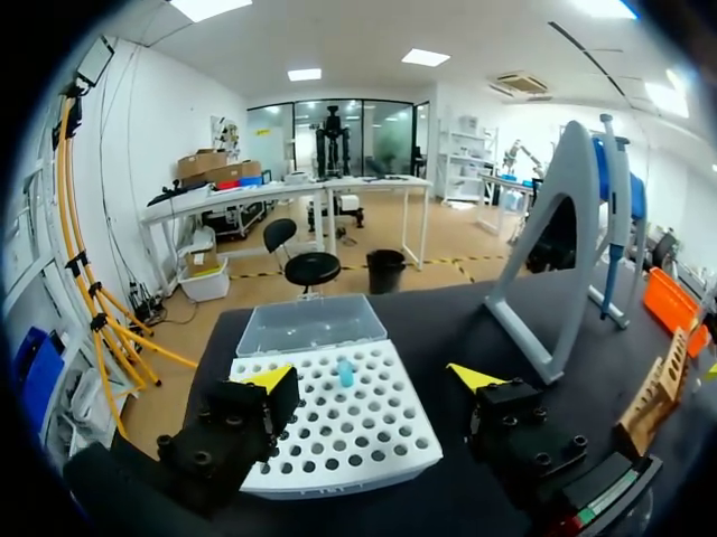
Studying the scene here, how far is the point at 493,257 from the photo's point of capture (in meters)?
2.255

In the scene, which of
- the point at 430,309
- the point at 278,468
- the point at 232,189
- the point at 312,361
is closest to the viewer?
the point at 278,468

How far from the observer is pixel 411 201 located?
4.239 metres

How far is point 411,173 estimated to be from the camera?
544.3 cm

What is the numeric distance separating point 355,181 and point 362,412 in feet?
5.370

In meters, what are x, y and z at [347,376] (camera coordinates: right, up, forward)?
(-0.014, -0.061, 0.143)

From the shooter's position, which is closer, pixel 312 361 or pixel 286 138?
pixel 312 361

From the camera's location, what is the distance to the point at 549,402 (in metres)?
0.177

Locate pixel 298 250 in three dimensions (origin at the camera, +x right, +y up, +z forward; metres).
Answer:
(-0.565, 0.239, 1.810)

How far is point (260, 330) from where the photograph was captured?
252mm

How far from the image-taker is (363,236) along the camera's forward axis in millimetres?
2681

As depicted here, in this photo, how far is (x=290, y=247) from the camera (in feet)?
6.000

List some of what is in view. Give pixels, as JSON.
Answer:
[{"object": "clear lid", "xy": [312, 324]}]

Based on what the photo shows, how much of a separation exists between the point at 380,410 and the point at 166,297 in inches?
91.94

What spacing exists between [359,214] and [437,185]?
7.812 ft

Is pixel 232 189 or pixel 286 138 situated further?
pixel 286 138

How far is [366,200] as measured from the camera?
4227 mm

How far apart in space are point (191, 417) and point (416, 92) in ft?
20.388
